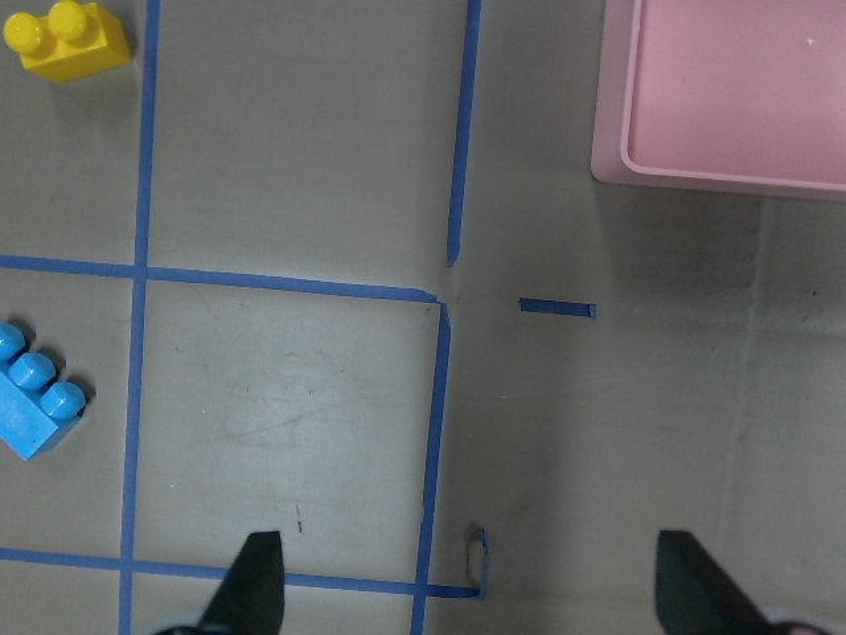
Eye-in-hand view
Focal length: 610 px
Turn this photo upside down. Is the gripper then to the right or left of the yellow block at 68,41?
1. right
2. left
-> 2
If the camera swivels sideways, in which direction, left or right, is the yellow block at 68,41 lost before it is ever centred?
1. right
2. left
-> 1
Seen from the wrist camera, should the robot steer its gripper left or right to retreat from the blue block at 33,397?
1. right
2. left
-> 1
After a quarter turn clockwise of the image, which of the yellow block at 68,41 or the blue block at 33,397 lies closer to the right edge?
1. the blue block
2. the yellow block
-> 2
